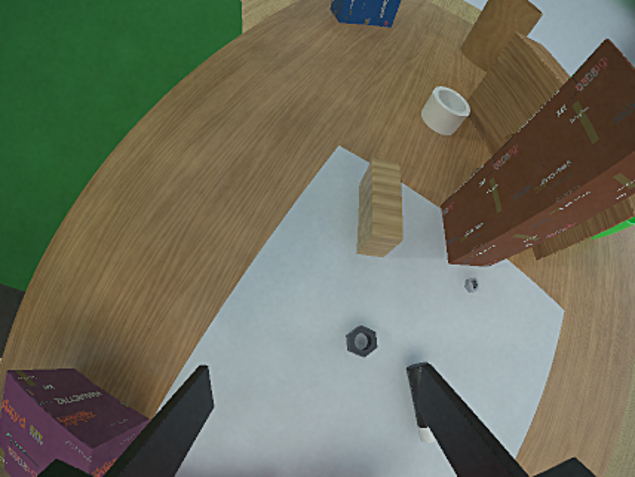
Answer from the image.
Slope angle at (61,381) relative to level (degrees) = 90
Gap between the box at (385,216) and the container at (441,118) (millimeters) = 91
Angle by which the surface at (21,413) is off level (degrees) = 0
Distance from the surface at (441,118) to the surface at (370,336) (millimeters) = 188
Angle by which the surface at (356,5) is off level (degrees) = 90
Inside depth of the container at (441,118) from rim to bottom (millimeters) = 25
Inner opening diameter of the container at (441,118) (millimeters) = 28
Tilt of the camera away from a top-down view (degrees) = 22
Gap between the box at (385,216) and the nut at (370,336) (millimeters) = 45
